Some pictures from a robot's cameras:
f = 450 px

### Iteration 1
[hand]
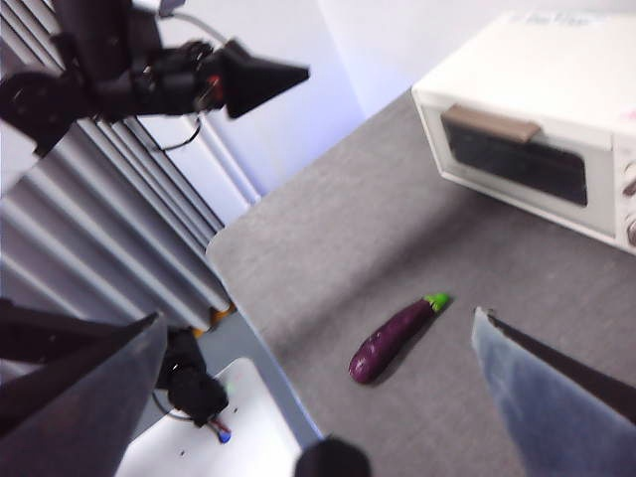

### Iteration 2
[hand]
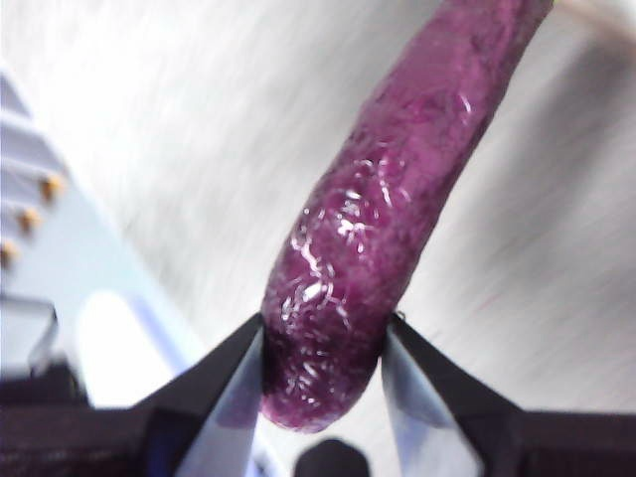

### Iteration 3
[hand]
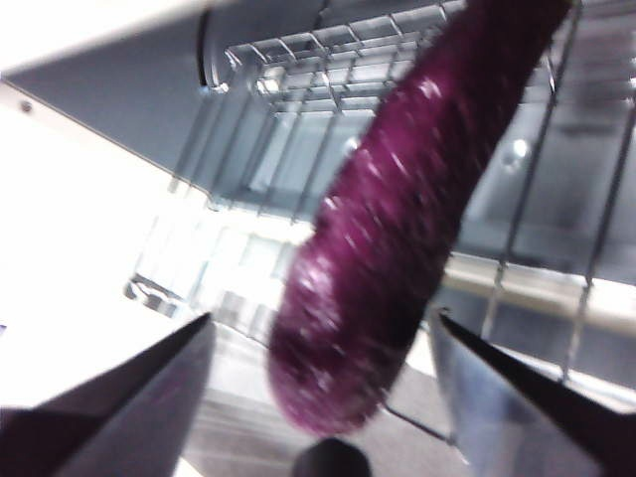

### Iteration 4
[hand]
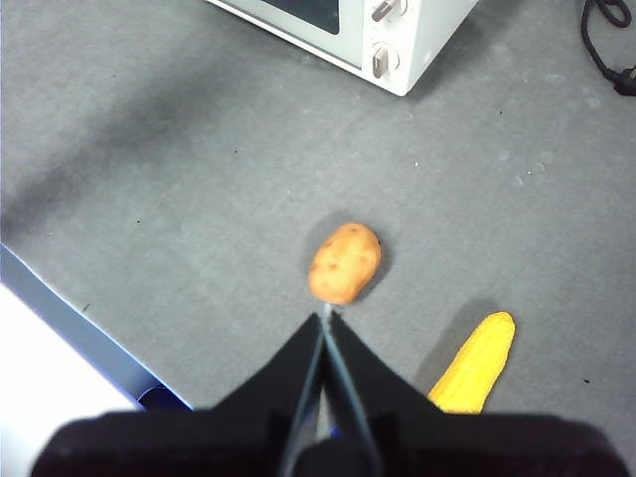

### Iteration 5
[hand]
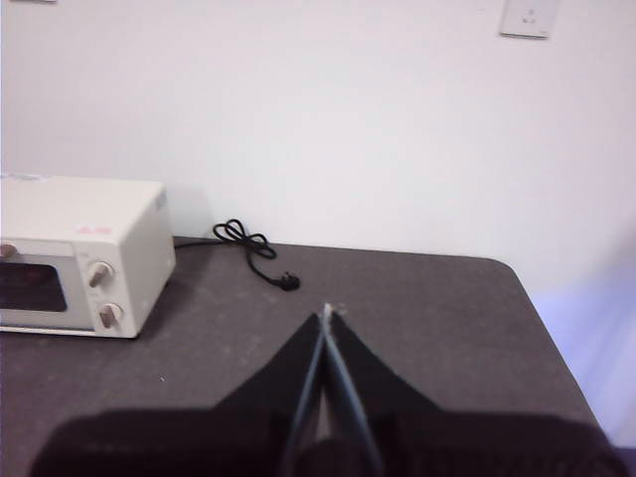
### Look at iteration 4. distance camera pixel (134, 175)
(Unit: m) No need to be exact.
0.6 metres.

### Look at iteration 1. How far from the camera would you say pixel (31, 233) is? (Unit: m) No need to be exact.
1.4 metres.

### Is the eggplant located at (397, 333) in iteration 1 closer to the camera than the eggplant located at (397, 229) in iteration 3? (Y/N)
N.

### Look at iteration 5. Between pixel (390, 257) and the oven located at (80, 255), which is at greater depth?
Pixel (390, 257).

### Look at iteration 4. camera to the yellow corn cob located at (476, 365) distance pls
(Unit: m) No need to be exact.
0.4 metres.

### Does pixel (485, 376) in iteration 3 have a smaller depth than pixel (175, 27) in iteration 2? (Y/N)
Y.

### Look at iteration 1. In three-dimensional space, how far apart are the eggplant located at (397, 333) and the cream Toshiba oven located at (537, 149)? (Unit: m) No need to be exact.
0.3 metres.

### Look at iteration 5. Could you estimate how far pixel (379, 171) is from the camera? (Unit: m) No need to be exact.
0.9 metres.

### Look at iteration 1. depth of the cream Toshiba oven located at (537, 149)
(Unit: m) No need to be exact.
0.5 metres.

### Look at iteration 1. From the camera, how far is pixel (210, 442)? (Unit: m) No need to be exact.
0.6 metres.

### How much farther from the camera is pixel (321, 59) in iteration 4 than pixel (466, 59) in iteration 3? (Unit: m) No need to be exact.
0.5 metres.

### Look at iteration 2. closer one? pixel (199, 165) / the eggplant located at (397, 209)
The eggplant located at (397, 209).

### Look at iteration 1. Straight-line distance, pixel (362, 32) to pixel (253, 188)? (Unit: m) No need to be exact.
0.7 metres.

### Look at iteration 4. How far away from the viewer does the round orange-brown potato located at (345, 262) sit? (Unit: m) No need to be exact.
0.4 metres.

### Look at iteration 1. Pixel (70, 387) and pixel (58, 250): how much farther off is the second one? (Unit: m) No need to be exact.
1.4 metres.

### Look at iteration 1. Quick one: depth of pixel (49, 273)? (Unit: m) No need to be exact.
1.5 metres.

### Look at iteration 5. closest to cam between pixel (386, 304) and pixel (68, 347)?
Pixel (68, 347).

